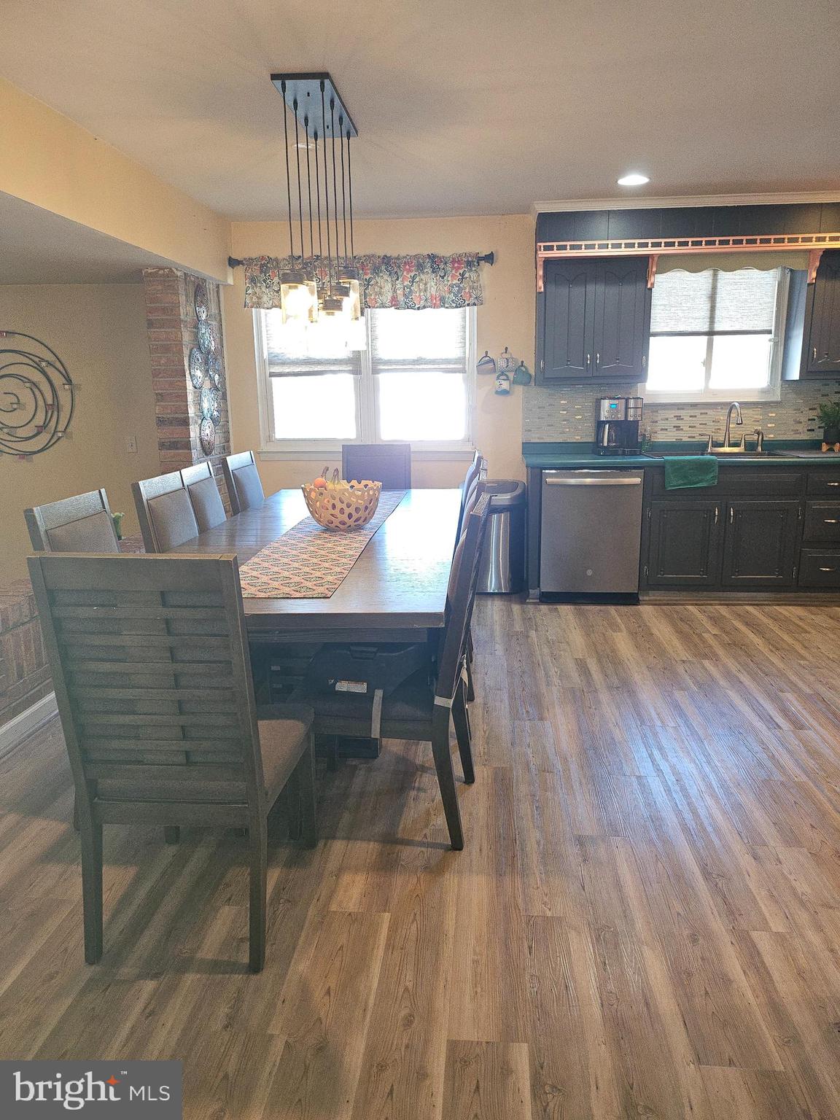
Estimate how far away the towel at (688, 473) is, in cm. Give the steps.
Edge pixels: (664, 474), (718, 472)
True span ≈ 32.3 cm
Apparent span = √((718 - 664)² + (474 - 472)²) = 54 px
Focal length ≈ 780 px
Depth = focal length × true span / apparent span = 780 × 32.3 / 54 = 466.6 cm
